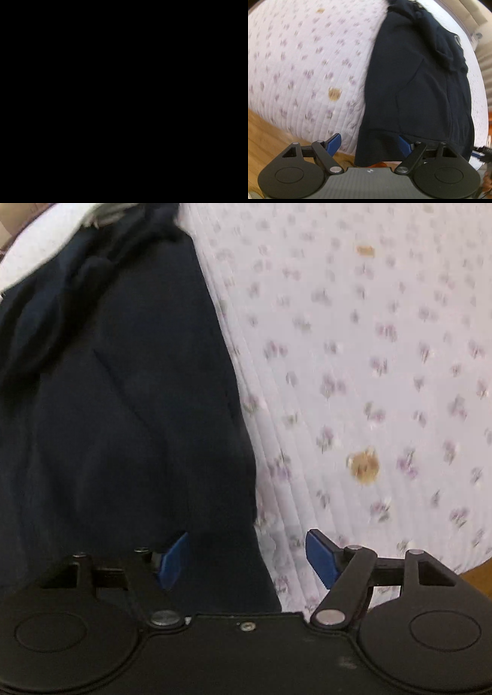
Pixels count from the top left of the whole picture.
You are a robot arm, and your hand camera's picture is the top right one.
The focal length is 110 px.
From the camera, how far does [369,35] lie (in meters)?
0.241

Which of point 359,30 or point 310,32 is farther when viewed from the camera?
point 359,30

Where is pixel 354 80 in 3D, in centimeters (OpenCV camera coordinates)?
(-2.9, -5.1, 20.5)

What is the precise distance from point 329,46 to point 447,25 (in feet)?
1.968

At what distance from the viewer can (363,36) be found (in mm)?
234

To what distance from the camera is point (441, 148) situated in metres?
0.078

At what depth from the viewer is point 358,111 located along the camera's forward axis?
0.200 m

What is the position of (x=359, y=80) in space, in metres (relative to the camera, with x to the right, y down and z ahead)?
(-0.020, -0.050, 0.208)

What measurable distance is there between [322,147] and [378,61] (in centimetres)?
18.9

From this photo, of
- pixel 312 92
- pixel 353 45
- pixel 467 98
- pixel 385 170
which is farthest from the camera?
pixel 467 98

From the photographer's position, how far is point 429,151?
81mm

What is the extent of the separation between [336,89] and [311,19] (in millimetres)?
209

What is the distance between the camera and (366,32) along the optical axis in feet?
0.786

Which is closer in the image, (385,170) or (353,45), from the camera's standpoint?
(385,170)

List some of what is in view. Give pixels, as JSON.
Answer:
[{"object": "dark navy garment", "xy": [416, 85]}, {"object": "flowered bed cover", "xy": [301, 61]}]

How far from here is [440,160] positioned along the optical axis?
60 millimetres

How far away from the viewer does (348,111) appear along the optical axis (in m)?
0.195

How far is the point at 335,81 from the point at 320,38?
0.367ft
